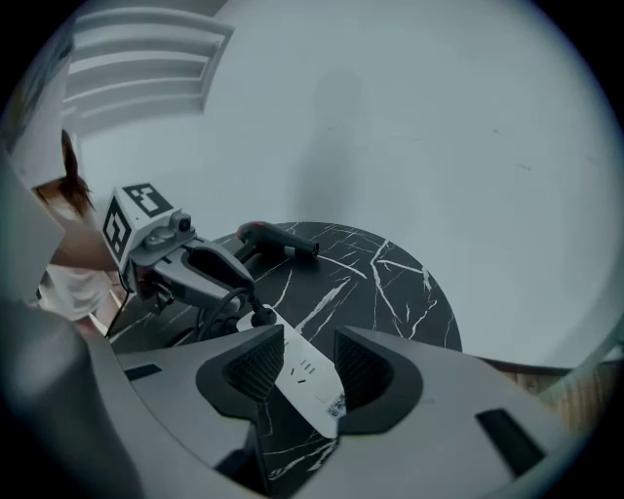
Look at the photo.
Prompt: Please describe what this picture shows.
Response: A wide-angle view from a gripper shows a white power strip and a dark, hair-dryer-like device on a black marble-patterned table, with a second gripper bearing black-and-white markers and part of a person at the left.

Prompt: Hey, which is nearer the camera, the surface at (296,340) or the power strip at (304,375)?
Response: power strip at (304,375)

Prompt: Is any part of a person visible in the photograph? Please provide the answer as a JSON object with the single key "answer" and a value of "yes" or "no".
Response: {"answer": "yes"}

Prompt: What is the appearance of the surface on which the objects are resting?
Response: The objects are resting on a black tabletop with white marble-like veins and a rounded edge.

